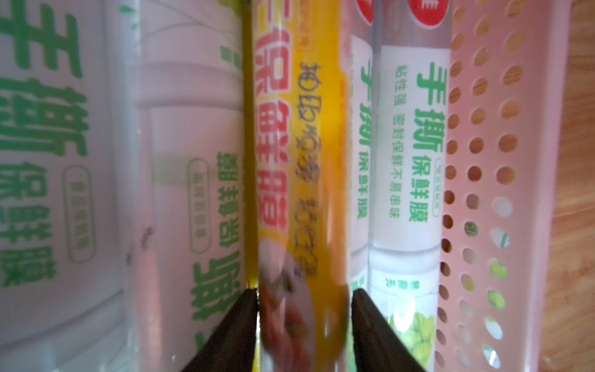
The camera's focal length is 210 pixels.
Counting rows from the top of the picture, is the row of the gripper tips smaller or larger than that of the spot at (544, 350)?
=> Smaller
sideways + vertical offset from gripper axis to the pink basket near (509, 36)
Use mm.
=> Right: 99 millimeters / up: 100 millimeters
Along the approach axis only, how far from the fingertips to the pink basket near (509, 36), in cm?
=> 5.4 centimeters
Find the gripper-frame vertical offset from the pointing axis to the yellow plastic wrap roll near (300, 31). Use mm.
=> Up: 97 millimeters
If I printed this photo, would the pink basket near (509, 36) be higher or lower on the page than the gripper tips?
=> Higher
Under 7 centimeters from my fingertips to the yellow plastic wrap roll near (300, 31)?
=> Nope
